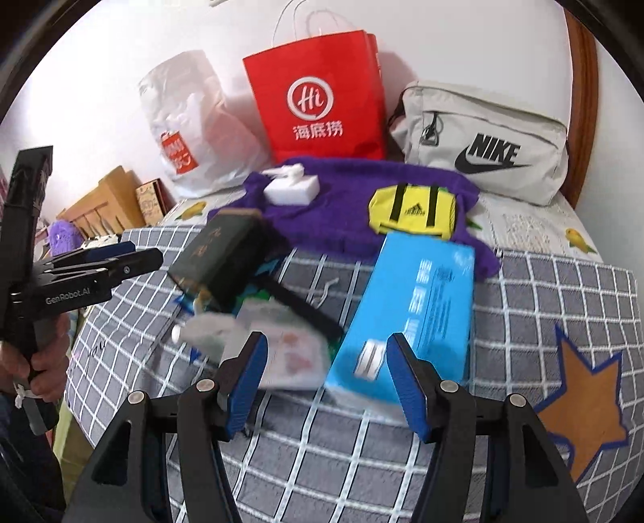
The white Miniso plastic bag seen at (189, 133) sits 35.8 cm from the camera.
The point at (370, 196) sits 37.3 cm from the camera.
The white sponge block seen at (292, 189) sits 37.1 cm from the camera.
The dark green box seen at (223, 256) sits 25.0 cm from the camera.
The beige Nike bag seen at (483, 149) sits 30.3 cm from the camera.
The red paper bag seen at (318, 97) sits 35.1 cm from the camera.
